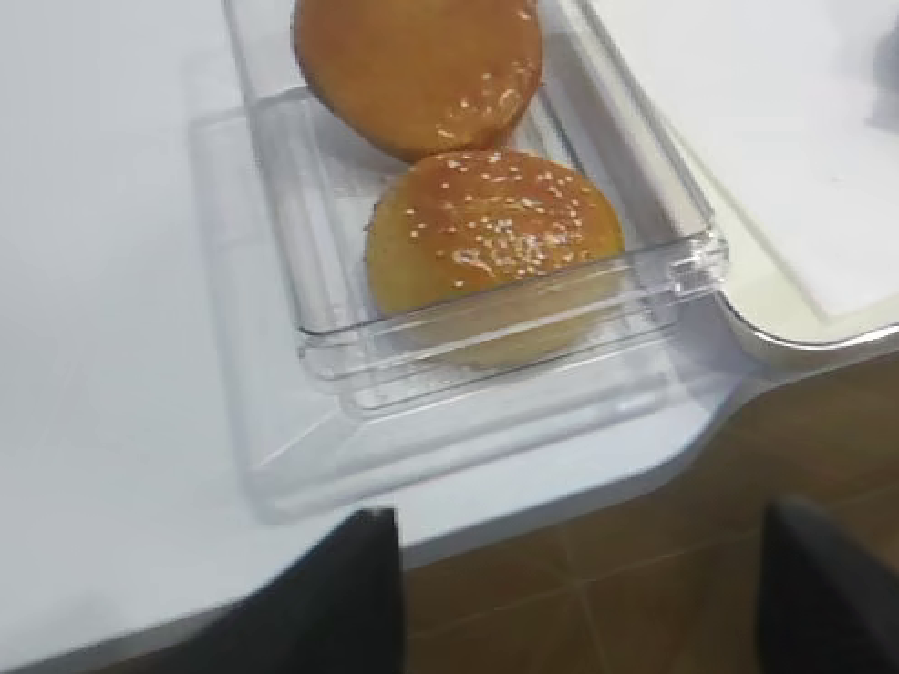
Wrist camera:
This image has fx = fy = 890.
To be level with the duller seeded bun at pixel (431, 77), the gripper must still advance 26.7 cm.
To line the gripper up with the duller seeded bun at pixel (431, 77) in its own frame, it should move 5.2 cm to the left and 5.8 cm up.
